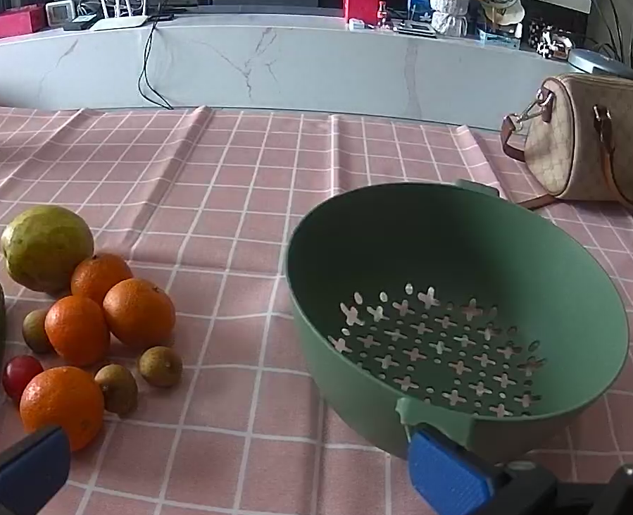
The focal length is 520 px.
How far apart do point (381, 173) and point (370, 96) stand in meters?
1.334

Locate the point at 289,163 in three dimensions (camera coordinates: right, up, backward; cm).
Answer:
(-2.7, 9.8, -54.7)

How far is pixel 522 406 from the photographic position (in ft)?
0.996

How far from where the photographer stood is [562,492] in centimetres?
7.9

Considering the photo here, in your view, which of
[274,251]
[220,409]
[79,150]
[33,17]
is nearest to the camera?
[220,409]

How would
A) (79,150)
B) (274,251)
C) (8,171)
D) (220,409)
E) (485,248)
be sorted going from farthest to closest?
1. (79,150)
2. (8,171)
3. (274,251)
4. (485,248)
5. (220,409)

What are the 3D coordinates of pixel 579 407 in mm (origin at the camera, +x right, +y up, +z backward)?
(116, -61, -202)

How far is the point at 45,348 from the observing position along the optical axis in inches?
11.91

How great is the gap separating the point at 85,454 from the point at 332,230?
198 mm

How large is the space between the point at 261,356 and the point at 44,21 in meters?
2.069

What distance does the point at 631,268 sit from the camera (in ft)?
1.454

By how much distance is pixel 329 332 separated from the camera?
0.333 metres

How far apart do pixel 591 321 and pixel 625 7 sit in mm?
2125

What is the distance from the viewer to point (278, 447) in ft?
0.882

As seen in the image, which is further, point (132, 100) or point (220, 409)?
point (132, 100)

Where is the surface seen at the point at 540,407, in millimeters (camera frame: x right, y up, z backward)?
(141, -88, -297)

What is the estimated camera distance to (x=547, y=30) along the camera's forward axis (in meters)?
1.725

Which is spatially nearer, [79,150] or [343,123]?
[79,150]

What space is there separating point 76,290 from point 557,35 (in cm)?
194.9

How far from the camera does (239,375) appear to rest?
306mm

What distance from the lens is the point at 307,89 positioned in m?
1.774

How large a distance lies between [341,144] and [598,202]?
1.002 feet

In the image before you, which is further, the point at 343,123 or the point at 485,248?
the point at 343,123
